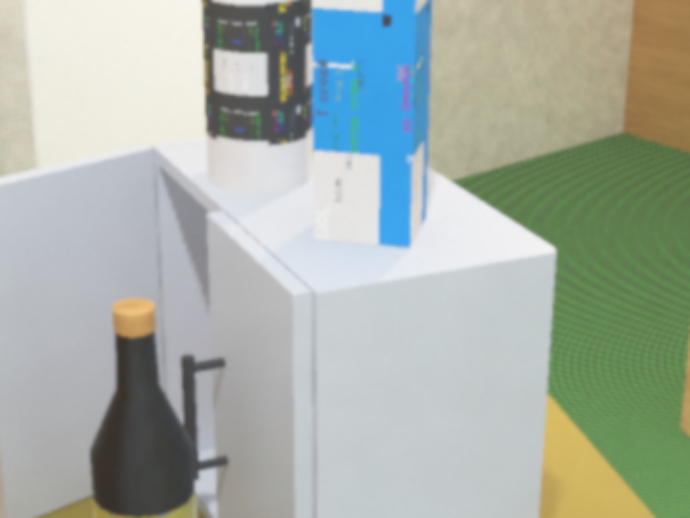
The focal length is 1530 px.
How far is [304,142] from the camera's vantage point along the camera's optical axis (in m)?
1.25

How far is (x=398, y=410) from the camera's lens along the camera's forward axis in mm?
1120

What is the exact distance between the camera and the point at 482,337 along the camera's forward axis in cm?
112.9

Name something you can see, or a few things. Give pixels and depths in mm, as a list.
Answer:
- box [371,81]: 1095 mm
- bottle [144,517]: 1110 mm

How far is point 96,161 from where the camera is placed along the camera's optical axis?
4.341 feet

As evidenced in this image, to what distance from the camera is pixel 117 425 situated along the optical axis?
110.1 cm

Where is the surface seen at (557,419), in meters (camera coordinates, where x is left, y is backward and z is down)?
(-0.220, -1.573, 0.166)

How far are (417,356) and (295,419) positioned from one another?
100 millimetres

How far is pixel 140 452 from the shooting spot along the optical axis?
1.10m

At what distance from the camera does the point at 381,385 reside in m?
1.11

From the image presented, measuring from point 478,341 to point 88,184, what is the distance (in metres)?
0.39

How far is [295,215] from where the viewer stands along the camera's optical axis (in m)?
1.20

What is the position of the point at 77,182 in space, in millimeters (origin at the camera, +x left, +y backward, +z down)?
(228, -1316, -65)
